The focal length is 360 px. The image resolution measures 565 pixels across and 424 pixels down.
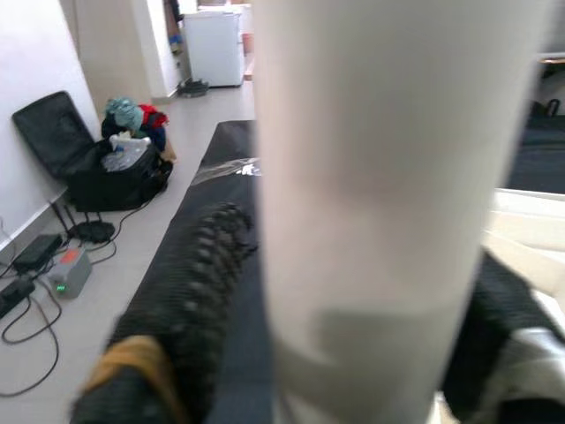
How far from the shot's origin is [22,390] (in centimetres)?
91.1

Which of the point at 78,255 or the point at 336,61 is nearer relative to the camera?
the point at 336,61

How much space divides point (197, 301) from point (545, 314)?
0.066 metres

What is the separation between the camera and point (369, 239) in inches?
2.41

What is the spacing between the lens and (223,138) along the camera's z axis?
2.009ft

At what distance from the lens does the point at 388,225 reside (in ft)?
0.198

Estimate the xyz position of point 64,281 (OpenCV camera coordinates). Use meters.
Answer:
(-0.702, 0.244, 1.134)

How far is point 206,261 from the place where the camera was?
7.0cm

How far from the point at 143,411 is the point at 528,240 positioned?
40.5 cm

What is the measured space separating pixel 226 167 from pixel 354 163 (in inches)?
18.34

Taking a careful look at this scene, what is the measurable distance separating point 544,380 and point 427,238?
32 mm

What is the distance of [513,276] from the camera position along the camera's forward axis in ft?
0.233

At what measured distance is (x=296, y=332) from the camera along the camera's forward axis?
6.2cm

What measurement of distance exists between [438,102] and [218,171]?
0.462m

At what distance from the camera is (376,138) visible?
55 mm

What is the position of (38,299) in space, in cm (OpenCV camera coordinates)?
(-81.7, 31.3, 117.6)

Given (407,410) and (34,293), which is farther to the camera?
(34,293)

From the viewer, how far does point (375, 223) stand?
60mm

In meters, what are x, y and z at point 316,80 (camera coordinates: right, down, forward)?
(0.005, -0.019, 0.053)

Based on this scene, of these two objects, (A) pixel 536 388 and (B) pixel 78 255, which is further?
(B) pixel 78 255
